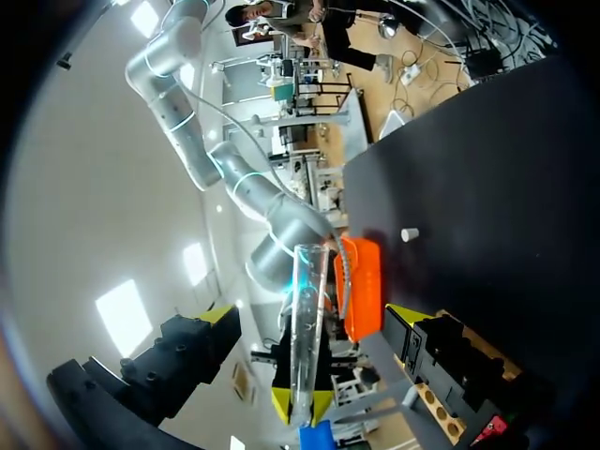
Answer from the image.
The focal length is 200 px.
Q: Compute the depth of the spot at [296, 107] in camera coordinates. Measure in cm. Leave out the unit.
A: 215.1
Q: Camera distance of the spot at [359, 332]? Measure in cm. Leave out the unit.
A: 48.3
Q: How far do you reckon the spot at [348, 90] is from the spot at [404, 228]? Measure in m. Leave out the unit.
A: 2.454
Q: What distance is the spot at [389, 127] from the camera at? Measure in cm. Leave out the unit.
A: 111.0
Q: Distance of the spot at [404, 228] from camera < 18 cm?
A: No
